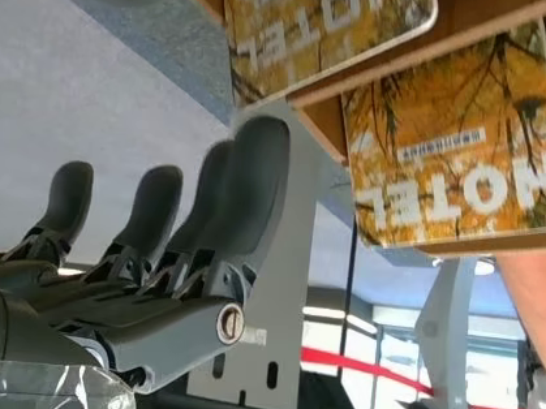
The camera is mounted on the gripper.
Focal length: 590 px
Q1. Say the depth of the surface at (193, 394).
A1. 109.8 cm

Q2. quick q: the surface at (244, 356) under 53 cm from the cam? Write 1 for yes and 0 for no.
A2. 0

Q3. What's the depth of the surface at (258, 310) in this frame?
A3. 119.3 cm

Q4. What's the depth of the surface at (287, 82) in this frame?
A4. 11.7 cm

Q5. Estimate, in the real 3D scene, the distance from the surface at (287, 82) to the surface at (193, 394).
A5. 106.2 cm

